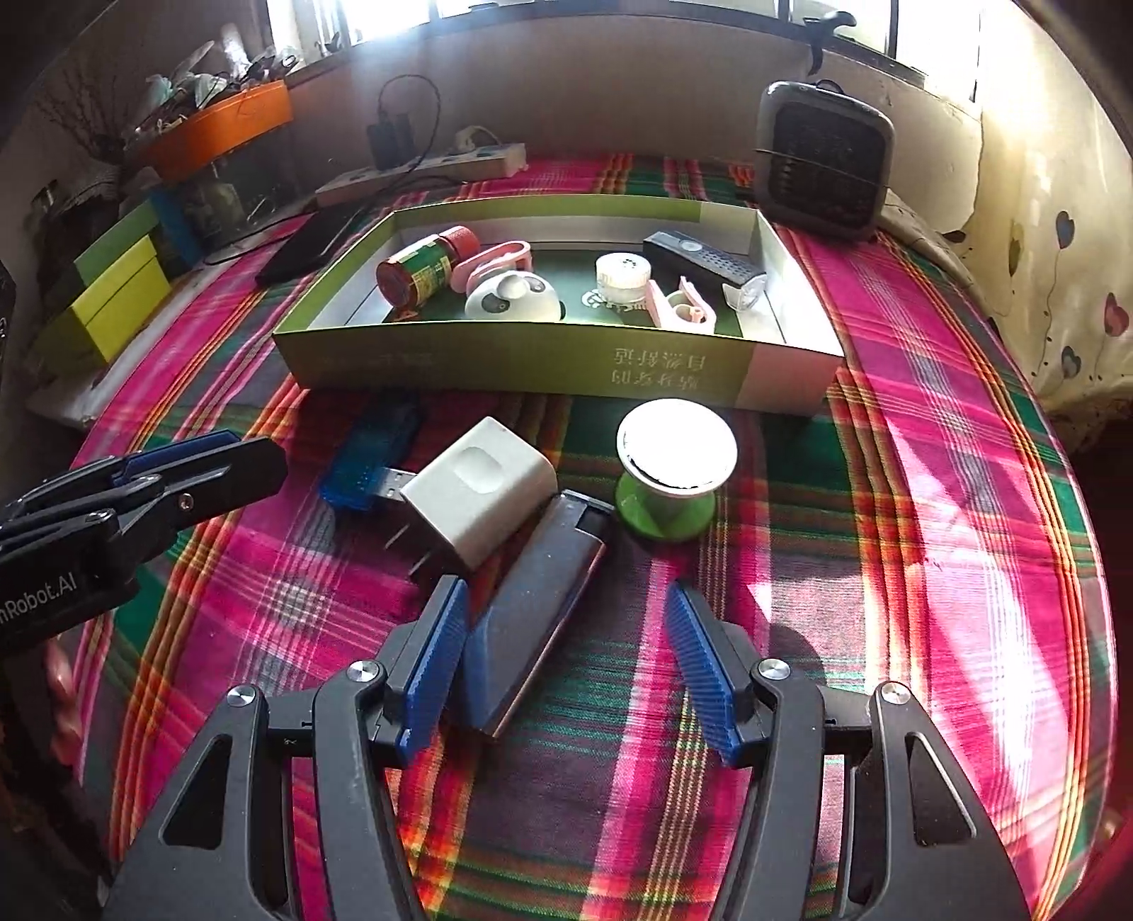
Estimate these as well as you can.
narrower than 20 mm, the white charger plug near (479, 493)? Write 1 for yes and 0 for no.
0
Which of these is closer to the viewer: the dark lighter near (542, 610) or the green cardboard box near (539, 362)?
the dark lighter
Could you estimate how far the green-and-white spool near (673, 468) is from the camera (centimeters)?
roughly 11.3 cm
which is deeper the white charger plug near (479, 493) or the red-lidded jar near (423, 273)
the red-lidded jar
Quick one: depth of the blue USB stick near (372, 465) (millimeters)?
roughly 143 mm
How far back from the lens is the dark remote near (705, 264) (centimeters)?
roughly 19.0 cm
